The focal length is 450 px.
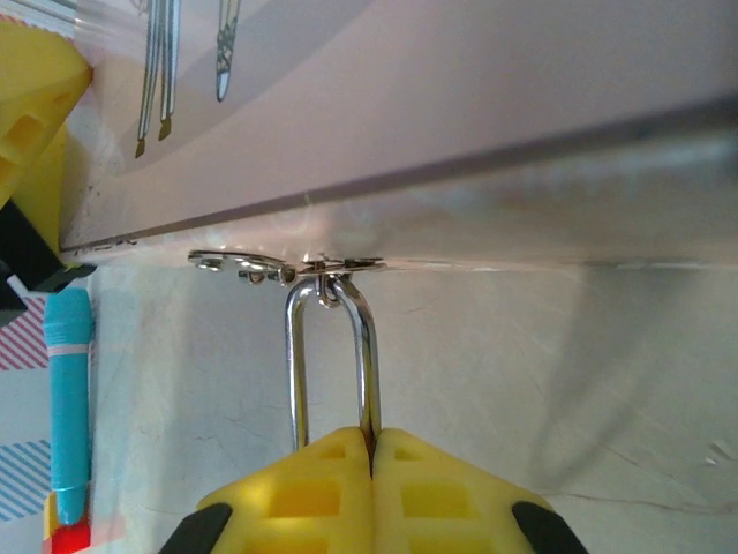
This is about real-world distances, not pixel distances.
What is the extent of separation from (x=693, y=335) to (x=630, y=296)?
0.014m

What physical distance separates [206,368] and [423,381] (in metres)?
0.165

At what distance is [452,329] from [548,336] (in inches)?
1.16

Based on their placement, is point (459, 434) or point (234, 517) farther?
point (459, 434)

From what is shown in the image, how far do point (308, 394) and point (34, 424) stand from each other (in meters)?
0.541

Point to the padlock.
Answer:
(298, 369)

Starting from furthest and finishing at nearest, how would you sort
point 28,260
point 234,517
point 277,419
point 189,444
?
point 189,444
point 277,419
point 28,260
point 234,517

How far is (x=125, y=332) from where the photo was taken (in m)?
0.394

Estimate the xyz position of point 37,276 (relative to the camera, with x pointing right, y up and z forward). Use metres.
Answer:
(-0.125, 0.001, 0.171)

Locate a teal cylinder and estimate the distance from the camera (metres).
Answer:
[67,394], 0.455 metres

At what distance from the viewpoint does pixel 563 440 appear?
0.354 ft

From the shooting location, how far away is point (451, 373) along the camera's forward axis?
0.437 feet

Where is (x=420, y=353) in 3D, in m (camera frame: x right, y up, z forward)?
(0.018, -0.024, 0.143)

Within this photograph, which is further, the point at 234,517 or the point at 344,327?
the point at 344,327

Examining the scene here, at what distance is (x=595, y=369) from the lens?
0.103 meters

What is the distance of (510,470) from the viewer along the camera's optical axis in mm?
118

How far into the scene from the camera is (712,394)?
0.087 meters

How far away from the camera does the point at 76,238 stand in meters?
0.152

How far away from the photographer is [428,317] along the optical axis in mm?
141
